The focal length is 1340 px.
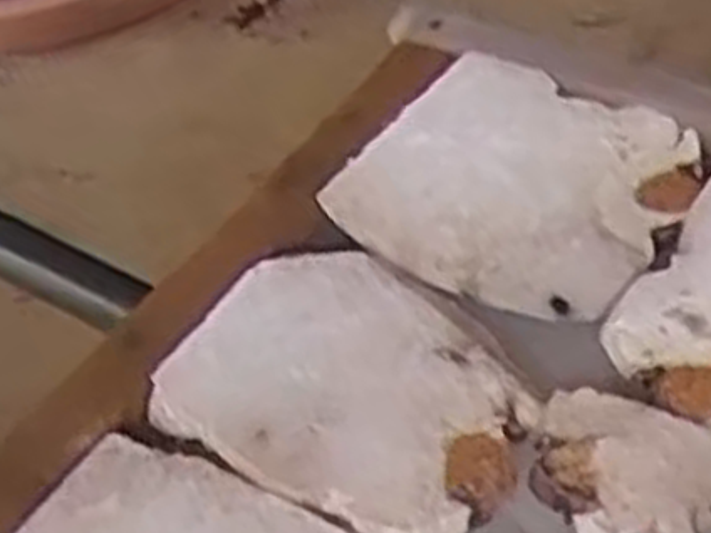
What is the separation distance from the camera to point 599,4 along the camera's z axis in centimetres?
141.3

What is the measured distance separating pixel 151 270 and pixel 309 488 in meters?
0.937

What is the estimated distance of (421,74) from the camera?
0.505 meters

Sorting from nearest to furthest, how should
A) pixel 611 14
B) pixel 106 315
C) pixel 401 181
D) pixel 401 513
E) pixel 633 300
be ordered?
pixel 401 513 < pixel 633 300 < pixel 401 181 < pixel 106 315 < pixel 611 14

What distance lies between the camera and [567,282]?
0.433m

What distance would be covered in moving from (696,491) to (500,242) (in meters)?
0.111

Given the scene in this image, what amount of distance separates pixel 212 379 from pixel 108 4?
3.642ft

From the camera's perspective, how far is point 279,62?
1414 mm

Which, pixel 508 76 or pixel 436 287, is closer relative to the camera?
pixel 436 287

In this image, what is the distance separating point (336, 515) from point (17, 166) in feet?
3.387

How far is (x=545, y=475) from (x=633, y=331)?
0.197 ft

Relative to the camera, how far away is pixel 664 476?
1.261 ft

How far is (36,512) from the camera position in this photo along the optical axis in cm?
39.8

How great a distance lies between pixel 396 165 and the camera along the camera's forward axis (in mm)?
479

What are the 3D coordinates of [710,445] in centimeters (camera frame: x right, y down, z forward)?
(10.6, 5.3, 39.2)

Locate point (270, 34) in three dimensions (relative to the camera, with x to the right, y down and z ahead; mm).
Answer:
(-88, -244, 1427)

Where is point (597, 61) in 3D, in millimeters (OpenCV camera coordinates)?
(247, -210, 1353)

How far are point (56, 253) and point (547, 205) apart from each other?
321 millimetres

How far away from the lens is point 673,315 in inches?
16.57

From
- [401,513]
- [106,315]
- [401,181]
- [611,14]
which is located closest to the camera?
[401,513]

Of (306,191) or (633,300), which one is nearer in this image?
(633,300)

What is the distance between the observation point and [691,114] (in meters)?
0.474

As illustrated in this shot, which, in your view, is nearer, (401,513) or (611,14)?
(401,513)
